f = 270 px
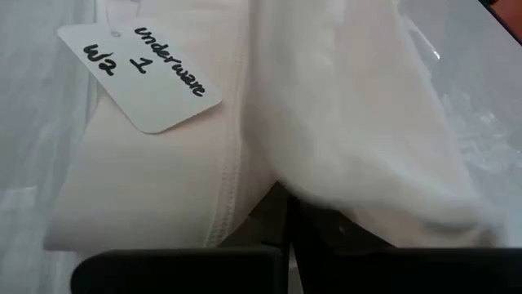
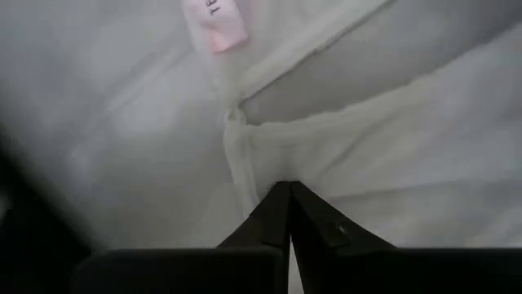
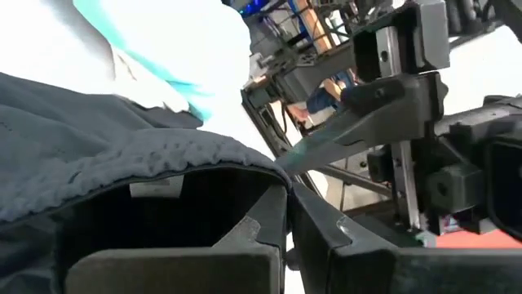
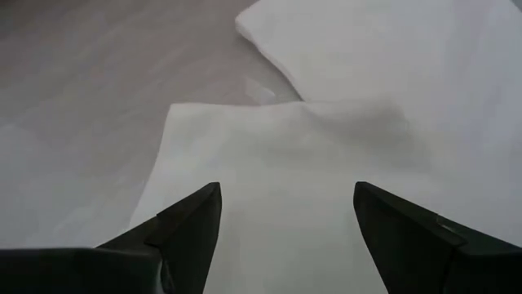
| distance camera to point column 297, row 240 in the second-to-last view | 3.6 inches |
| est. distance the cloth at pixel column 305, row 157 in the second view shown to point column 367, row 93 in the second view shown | 1.3 inches |
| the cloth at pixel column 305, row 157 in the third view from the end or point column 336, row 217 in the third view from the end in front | Point column 336, row 217 in the third view from the end |
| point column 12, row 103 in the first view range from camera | 4.7 inches |
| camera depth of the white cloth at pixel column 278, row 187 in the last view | 6.2 inches |
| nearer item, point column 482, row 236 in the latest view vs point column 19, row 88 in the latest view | Point column 482, row 236 in the latest view |
